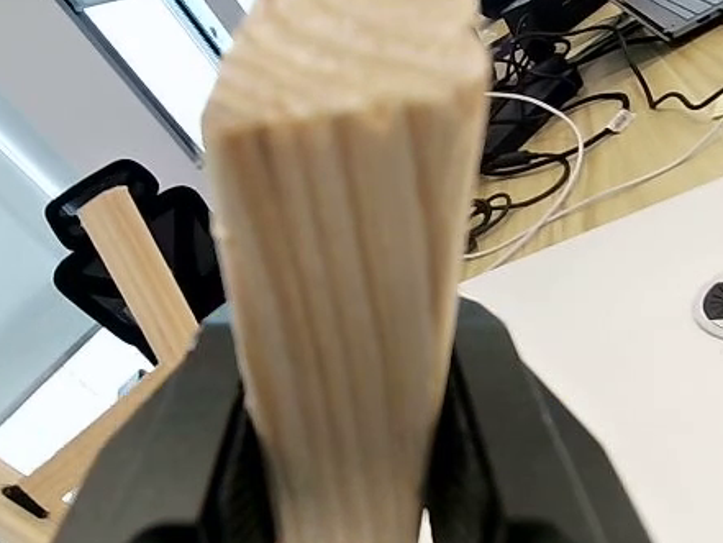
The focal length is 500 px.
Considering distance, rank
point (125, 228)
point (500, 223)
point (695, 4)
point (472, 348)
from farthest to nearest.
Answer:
point (695, 4) → point (500, 223) → point (125, 228) → point (472, 348)

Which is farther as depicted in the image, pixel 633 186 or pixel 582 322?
pixel 633 186

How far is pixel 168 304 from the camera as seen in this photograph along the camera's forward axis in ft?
0.887

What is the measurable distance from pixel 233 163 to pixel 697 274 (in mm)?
317

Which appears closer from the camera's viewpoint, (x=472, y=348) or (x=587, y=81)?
(x=472, y=348)

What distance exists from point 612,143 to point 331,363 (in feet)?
1.717

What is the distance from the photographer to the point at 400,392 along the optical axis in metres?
0.063

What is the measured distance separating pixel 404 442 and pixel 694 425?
217 millimetres

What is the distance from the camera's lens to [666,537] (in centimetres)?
19.8

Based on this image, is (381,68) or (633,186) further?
(633,186)

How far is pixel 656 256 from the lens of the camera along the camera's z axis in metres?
0.322

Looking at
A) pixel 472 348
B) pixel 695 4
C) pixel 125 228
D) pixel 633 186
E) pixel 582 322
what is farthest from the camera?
pixel 695 4

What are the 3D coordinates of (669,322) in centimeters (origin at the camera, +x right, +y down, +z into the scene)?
(16.8, 2.8, 27.6)

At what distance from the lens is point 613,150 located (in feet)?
1.596

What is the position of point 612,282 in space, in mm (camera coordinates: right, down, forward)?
(163, 7, 327)

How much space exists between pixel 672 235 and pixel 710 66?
0.287 m

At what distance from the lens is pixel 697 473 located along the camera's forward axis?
0.685ft

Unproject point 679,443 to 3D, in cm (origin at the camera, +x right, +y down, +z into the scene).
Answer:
(13.9, 7.6, 22.2)

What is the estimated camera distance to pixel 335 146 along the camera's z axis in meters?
0.049

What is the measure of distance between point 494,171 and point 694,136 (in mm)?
229

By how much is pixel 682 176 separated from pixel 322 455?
1.367ft

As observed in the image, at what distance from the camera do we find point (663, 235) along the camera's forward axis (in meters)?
0.334

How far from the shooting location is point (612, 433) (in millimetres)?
245
